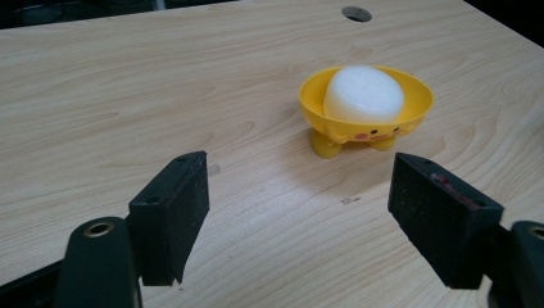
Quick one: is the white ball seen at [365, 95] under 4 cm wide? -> No.
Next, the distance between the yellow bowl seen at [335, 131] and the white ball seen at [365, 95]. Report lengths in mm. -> About 38 mm, straight-line.
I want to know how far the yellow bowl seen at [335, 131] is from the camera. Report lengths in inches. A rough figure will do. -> 9 in or so.
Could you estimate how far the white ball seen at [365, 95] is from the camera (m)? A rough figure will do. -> Around 0.23 m.
